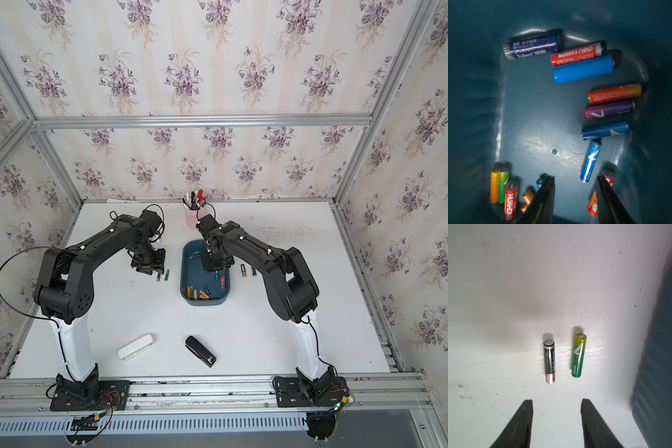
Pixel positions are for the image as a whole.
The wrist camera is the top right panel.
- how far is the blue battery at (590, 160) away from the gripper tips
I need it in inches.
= 1.4
